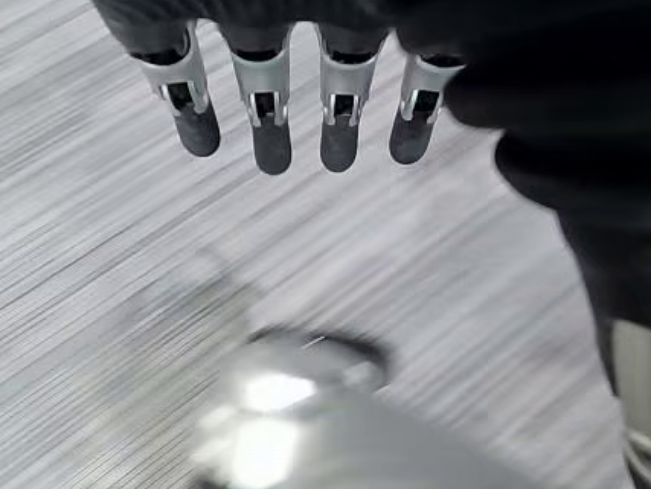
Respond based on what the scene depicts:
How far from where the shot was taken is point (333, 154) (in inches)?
7.99

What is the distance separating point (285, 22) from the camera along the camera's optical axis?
0.083m

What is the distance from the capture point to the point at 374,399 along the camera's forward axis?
29.4 centimetres

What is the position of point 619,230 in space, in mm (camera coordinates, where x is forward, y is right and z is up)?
(67, 40, 2)

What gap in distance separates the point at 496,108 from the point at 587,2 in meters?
0.018

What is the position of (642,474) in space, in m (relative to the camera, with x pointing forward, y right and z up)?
(0.094, 0.059, -0.043)

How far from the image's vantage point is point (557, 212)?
7.3cm

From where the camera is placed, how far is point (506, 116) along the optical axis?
6.7cm

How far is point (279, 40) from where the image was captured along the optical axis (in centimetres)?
11.7

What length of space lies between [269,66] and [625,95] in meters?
0.100

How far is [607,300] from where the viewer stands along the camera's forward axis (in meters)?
0.078

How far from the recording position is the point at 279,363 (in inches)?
12.20

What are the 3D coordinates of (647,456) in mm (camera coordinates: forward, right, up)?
(90, 57, -38)

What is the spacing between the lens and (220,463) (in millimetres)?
283
